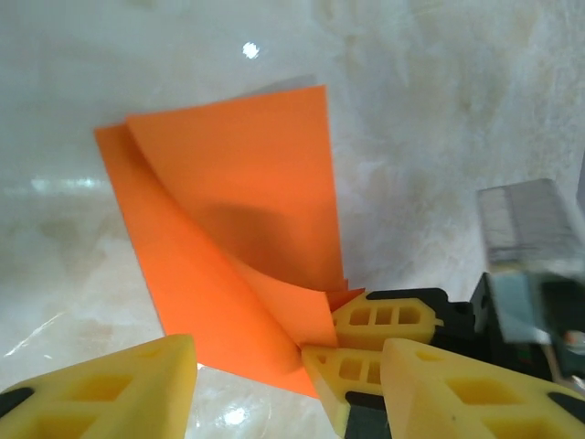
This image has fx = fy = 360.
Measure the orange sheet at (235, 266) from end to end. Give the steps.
True size ~ 12.2 cm
Opposite edges: (209, 105), (254, 379)
Size in pixels = sqrt((254 - 209)**2 + (379 - 105)**2) = 278 px
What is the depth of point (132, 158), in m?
0.119
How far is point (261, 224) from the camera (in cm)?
15.5
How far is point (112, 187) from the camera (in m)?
0.116
